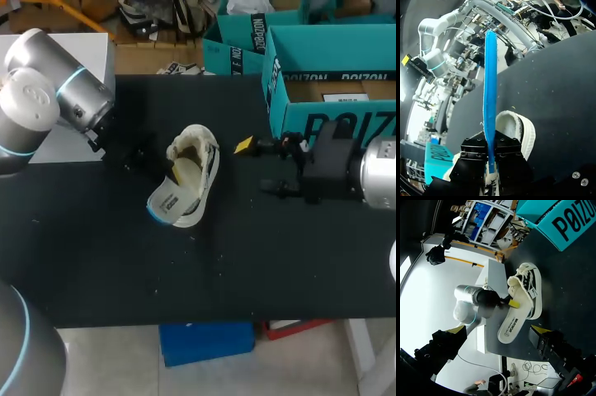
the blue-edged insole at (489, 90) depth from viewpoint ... 7.7 centimeters
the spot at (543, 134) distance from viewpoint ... 12.6 centimeters
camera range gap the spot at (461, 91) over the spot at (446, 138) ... 238.8 centimeters
